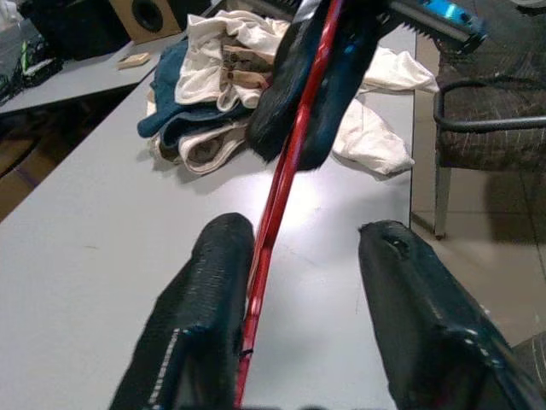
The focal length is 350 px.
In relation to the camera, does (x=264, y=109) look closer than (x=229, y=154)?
Yes

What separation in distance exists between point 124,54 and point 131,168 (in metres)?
0.795

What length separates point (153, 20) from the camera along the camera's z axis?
3.588 feet

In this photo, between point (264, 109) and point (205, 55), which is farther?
point (205, 55)

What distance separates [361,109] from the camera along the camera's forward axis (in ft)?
1.523

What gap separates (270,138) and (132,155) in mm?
558

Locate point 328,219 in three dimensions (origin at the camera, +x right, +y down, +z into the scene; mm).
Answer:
(55, 15, 377)

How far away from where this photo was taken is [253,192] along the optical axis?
17.52 inches

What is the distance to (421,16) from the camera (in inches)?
5.76

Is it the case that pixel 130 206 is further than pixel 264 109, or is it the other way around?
pixel 130 206

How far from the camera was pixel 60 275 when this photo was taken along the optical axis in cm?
46.0

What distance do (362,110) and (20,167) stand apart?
47.00 inches

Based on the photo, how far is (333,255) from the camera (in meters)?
0.344

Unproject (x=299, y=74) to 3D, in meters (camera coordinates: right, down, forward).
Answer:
(0.008, -0.047, 0.124)

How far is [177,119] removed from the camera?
20.37 inches

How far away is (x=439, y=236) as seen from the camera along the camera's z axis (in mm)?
1049

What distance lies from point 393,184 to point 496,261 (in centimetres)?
76.2

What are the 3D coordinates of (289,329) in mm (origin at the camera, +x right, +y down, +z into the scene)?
(11, 109, 308)

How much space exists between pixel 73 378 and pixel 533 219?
1.160m

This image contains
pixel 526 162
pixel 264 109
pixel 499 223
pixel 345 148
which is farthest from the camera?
pixel 499 223

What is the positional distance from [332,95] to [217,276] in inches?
3.36

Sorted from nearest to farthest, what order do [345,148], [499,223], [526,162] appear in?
[345,148] < [526,162] < [499,223]

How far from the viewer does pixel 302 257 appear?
1.163 ft
